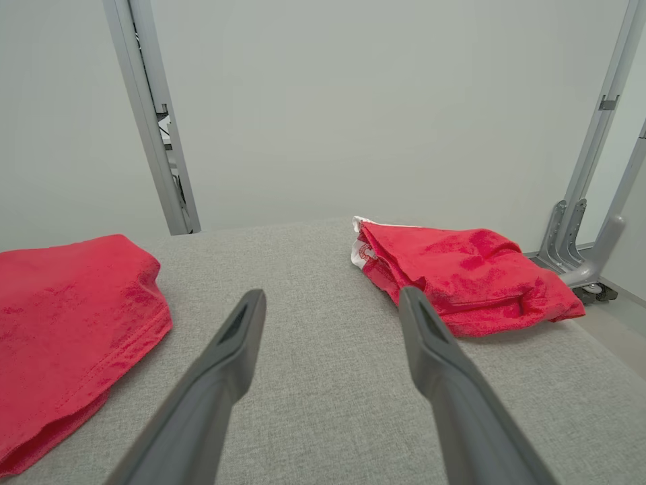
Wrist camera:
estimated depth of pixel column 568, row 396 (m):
0.210
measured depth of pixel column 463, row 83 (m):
0.710
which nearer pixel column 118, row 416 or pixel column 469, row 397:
pixel column 469, row 397
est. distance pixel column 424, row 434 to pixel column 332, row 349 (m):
0.085
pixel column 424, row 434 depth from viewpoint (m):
0.191
